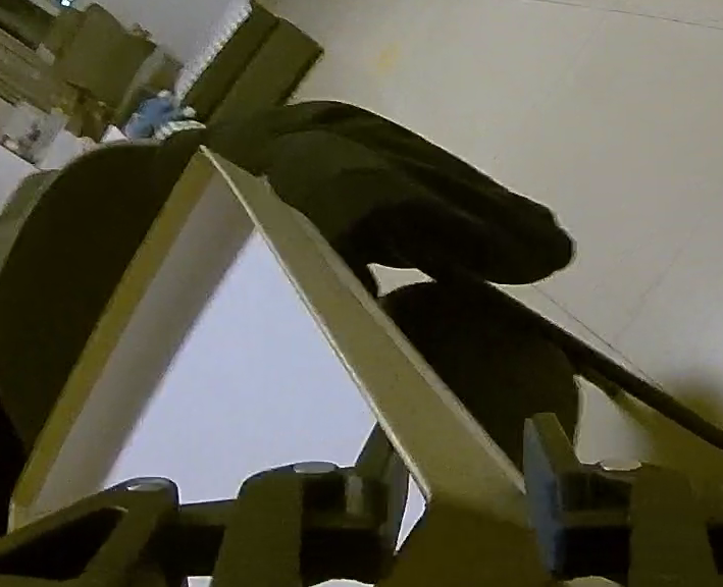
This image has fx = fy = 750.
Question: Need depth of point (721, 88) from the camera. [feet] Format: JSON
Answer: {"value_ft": 4}

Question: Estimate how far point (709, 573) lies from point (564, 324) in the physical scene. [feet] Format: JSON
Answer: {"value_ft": 4}

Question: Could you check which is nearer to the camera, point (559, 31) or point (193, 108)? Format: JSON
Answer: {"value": "point (559, 31)"}

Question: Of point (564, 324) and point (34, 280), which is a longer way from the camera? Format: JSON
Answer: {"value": "point (564, 324)"}

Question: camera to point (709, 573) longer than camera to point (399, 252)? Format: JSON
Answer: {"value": false}

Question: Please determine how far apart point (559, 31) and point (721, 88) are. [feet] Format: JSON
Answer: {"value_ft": 2}

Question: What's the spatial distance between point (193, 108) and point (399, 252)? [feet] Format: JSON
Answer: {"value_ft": 8}

